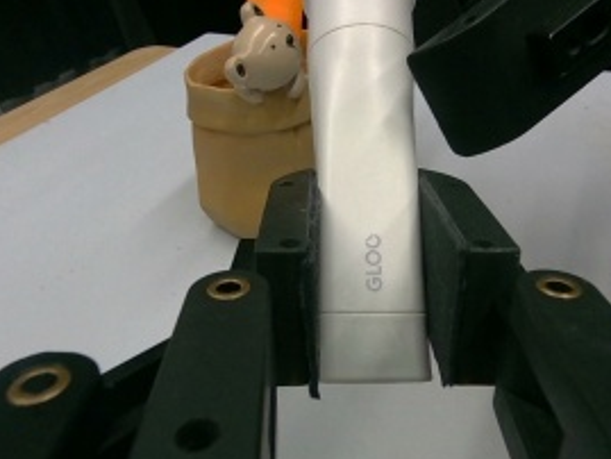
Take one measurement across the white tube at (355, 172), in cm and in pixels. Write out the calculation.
Real size ≈ 1.8 cm
Opposite edges: (316, 174), (416, 171)
Size in the image = √((416 − 316)² + (174 − 171)²) = 100 px
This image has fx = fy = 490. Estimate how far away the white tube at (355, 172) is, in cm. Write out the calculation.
Distance = focal length × real size / size in the image = 490 × 1.8 / 100 = 8.8 cm
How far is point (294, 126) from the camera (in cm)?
20.7
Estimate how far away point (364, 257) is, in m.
0.082
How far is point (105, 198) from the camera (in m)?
0.289
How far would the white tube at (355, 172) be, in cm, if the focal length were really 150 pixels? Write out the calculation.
Distance = focal length × real size / size in the image = 150 × 1.8 / 100 = 2.7 cm
